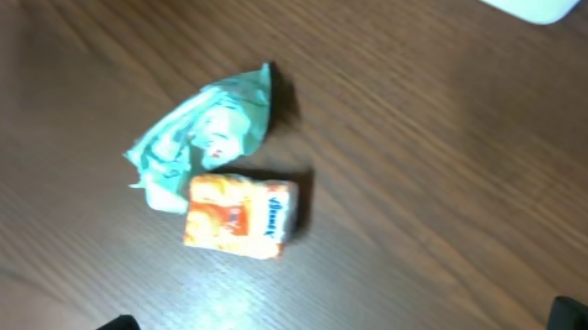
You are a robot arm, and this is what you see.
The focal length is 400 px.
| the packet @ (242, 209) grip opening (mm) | 52 |
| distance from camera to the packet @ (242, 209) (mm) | 272 |
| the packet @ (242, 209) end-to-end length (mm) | 73 |
